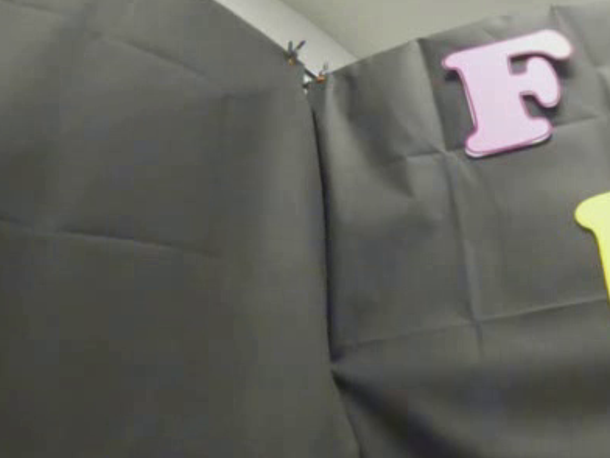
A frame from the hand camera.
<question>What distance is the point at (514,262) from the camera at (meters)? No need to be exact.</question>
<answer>Estimated at 0.84 m.</answer>
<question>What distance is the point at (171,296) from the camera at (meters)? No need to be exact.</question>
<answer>Estimated at 0.71 m.</answer>
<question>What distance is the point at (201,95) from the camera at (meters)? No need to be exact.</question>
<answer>Estimated at 0.96 m.</answer>
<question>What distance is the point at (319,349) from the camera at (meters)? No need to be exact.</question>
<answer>Estimated at 0.91 m.</answer>
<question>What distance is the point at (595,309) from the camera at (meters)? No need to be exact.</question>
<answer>Estimated at 0.71 m.</answer>
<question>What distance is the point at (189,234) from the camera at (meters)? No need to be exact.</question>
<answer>Estimated at 0.79 m.</answer>
